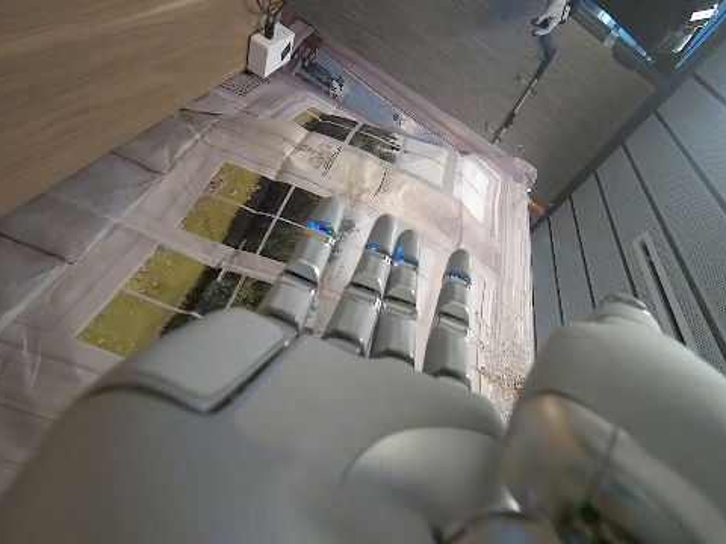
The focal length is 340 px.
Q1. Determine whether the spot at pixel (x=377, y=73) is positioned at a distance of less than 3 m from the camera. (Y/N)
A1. Y

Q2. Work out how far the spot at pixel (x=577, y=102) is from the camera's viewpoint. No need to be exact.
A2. 1.8 m

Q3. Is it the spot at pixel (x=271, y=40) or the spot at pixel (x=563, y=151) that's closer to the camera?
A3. The spot at pixel (x=271, y=40)

